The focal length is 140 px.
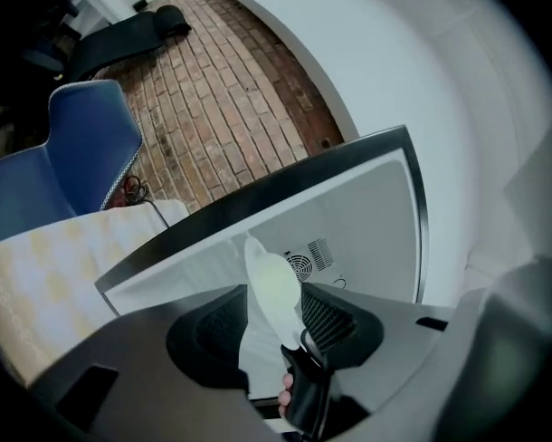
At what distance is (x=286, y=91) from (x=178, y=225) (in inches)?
24.56

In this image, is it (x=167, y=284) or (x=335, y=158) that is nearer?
(x=335, y=158)

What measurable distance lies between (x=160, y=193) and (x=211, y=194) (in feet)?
0.760

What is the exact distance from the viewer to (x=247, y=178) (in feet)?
1.582

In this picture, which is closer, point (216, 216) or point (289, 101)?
point (216, 216)

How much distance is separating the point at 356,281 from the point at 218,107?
2.516 ft

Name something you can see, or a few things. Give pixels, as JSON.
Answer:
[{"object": "plate", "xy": [273, 283]}]

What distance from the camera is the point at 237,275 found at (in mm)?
326

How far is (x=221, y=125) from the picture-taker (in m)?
0.429

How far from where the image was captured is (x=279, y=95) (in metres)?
0.422

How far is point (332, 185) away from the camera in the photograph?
0.095 metres

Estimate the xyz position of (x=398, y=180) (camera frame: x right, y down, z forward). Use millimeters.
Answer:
(126, -41, 109)

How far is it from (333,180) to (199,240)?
108 millimetres

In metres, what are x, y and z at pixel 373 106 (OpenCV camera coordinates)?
(0.332, -0.391, 0.321)

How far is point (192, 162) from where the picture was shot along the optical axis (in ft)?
1.470

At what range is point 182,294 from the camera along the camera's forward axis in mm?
245

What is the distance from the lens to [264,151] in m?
0.467

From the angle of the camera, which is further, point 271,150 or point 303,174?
point 271,150
